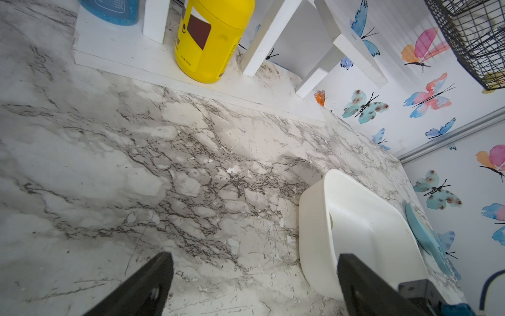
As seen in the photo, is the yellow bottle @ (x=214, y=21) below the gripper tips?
No.
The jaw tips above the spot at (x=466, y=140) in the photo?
No.
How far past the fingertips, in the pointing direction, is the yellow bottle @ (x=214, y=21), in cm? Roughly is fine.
17 cm along the approach axis.
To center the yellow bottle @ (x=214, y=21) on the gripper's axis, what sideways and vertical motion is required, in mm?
Shift 44 mm left and 128 mm up.
